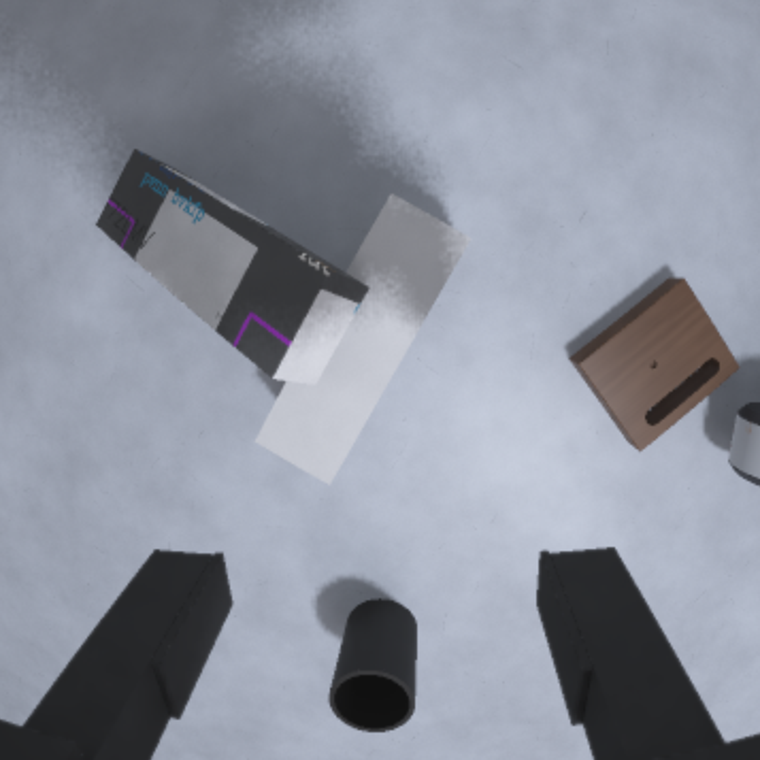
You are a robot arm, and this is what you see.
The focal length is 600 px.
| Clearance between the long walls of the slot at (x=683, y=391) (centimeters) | 1 |
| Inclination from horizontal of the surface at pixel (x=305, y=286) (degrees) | 26 |
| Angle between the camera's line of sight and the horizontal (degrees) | 80 |
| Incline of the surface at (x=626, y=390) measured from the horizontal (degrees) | 0 |
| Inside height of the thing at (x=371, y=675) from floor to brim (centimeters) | 7 |
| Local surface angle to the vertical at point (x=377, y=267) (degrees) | 90 |
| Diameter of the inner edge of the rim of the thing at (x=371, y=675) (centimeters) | 4 |
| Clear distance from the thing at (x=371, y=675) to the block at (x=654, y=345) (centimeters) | 16 |
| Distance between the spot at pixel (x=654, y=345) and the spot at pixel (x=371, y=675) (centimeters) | 24 |
